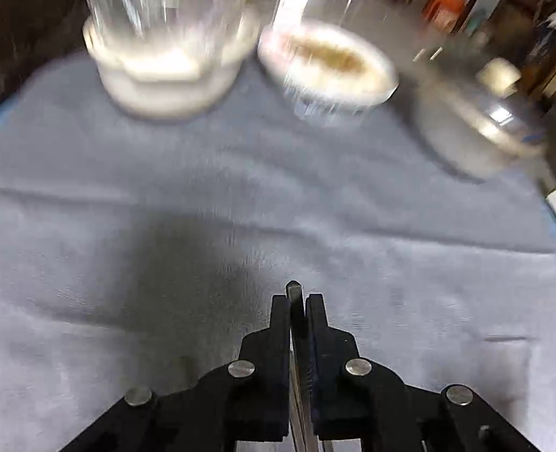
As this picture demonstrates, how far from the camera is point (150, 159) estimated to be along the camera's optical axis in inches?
11.34

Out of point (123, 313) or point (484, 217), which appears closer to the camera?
point (123, 313)

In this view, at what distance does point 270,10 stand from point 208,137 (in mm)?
2146

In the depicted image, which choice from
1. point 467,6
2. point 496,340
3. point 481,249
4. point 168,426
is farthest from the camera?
point 467,6

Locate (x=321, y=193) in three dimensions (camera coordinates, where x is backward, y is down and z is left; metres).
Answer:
(-0.314, -0.032, -0.042)

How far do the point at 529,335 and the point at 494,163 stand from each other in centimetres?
22.7

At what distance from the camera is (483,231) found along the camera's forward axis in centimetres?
34.9

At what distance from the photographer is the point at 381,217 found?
317 mm

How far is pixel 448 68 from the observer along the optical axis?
1.100ft

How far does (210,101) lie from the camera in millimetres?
325

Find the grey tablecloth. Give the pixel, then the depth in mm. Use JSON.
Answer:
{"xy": [132, 227], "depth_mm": 249}

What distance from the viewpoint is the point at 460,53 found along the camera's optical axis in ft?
1.188

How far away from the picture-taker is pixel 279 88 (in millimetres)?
386

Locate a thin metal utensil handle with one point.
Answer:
[294, 290]

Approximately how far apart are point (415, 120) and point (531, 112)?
179 millimetres

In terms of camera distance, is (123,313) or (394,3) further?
(394,3)

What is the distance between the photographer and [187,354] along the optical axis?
0.211 m

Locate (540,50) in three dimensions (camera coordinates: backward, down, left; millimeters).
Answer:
(-1906, -1572, -2338)

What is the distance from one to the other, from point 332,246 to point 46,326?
9.65 inches

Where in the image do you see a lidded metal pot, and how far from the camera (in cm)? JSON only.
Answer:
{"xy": [480, 126], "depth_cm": 31.4}
